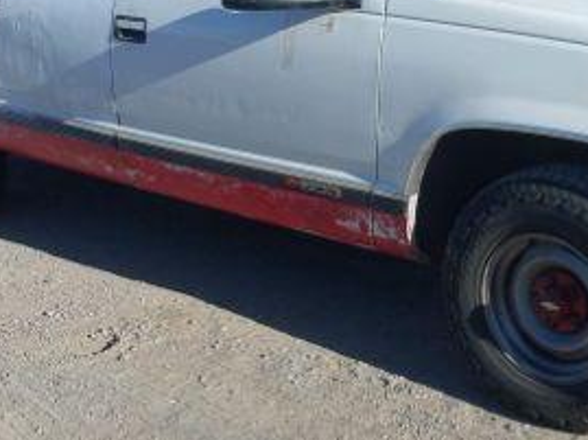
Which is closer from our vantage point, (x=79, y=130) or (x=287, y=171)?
(x=287, y=171)

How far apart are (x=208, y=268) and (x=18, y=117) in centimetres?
109

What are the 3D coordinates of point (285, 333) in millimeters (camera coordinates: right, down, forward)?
(-31, 440, 4589)

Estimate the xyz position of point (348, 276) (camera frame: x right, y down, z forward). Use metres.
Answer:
(0.24, 0.25, 5.15)

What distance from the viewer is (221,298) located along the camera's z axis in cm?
497

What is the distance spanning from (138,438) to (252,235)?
78.8 inches

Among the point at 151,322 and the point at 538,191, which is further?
the point at 151,322

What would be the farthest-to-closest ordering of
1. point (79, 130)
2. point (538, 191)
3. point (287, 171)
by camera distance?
point (79, 130)
point (287, 171)
point (538, 191)

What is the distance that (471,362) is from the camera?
3866 millimetres

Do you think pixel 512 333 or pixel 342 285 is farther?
pixel 342 285

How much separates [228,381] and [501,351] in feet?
3.31

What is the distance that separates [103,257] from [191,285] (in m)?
0.64

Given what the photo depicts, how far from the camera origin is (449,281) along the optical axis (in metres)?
3.79

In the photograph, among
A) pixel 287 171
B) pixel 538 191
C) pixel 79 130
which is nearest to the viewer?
pixel 538 191

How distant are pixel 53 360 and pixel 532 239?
191cm

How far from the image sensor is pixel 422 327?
458cm

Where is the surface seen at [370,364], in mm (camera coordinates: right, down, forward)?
(282, 525, 4284)

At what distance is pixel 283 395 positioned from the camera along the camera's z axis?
4.09 metres

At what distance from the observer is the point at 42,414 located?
4.07 m

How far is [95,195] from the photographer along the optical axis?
6.58m

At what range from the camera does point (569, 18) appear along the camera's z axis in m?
3.33

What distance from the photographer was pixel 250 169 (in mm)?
4317

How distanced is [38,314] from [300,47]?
173 centimetres
